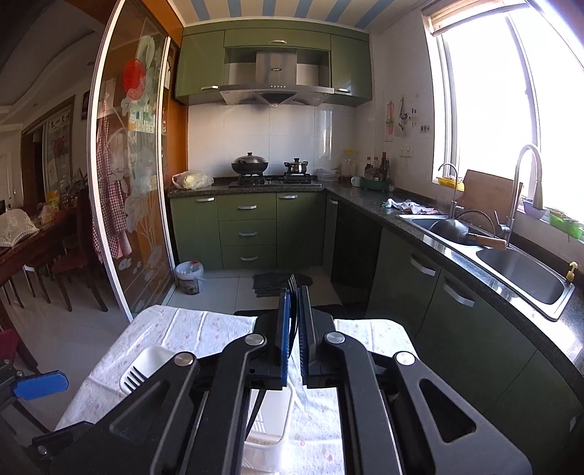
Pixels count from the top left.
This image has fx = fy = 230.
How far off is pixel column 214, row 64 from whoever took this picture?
55.1 inches
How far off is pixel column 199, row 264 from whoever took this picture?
70.1 inches
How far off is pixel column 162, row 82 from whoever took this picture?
46.7 inches
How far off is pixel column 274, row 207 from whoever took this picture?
69.7 inches
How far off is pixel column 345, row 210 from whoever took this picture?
54.2 inches
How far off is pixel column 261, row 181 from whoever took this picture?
73.6 inches
